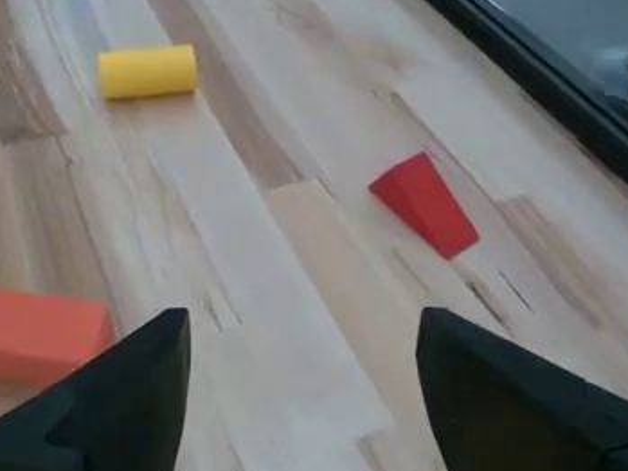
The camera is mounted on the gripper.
1. To start with the rightmost of the two items in the image, which should the arm pick up, the red block at (411, 187) or the yellow cylinder at (155, 71)?
1. the yellow cylinder 2. the red block
2.
2. If the gripper moved a little to the right in this view, would it get closer to the yellow cylinder at (155, 71)?
1. yes 2. no
2.
3. If someone accidentally deleted half the image and the red block at (411, 187) vanished, which half went, left or right?
1. right 2. left
1.
